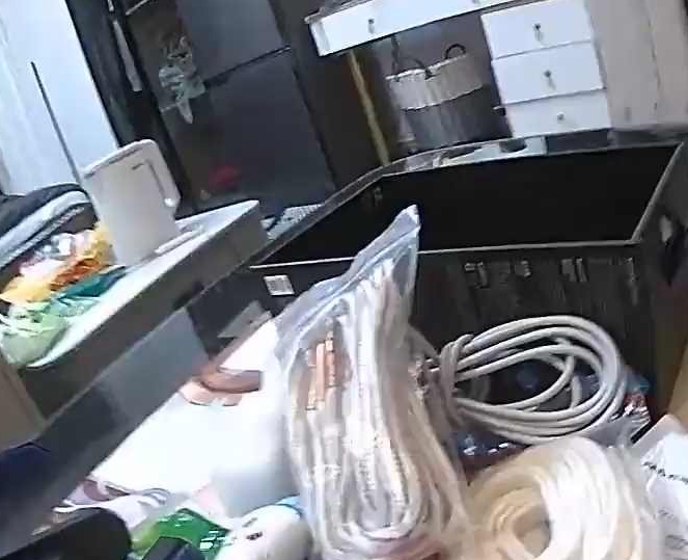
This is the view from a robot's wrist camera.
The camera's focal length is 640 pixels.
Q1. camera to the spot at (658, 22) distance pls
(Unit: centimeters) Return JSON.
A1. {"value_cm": 160.5}

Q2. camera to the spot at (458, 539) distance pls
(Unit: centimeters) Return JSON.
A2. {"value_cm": 15.9}

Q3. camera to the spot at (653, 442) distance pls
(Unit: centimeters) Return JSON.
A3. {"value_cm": 18.3}

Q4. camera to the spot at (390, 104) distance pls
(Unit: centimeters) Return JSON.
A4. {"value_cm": 250.7}

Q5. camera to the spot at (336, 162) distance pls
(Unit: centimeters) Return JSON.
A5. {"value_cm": 250.3}

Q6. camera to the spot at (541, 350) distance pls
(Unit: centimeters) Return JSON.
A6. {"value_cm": 20.7}

